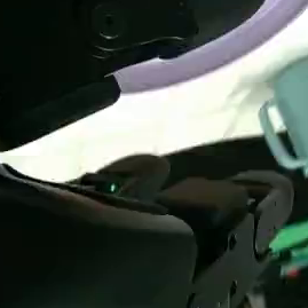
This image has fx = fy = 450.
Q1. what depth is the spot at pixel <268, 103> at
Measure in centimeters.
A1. 40.6

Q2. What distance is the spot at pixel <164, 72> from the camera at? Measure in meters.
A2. 0.307

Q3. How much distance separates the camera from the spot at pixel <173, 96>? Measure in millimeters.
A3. 394

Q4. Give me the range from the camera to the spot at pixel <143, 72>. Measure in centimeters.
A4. 30.3

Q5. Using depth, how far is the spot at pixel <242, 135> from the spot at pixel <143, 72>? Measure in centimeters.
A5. 26.2

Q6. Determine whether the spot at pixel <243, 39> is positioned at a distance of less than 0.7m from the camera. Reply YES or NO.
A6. YES.

